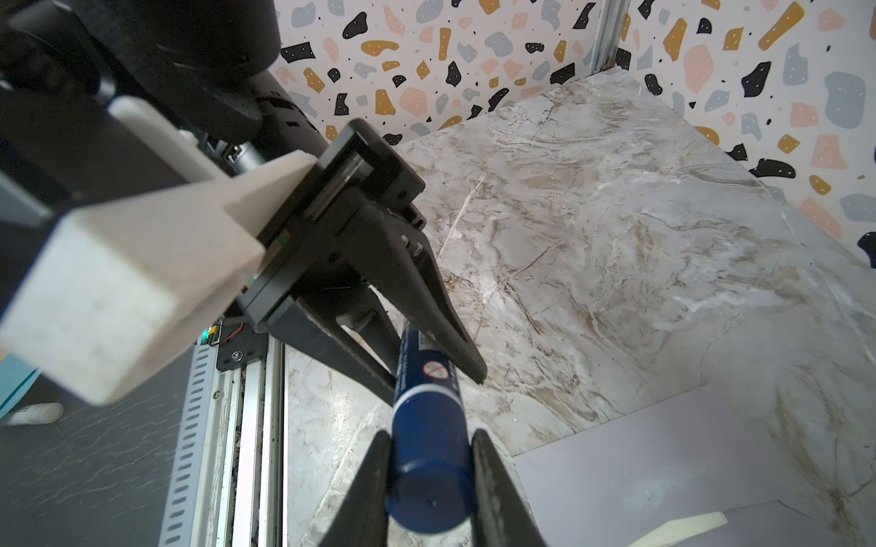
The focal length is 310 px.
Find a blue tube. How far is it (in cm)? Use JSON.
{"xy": [430, 500], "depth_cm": 8.0}
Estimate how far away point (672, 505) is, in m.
0.280
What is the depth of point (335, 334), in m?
0.122
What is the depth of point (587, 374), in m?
0.347
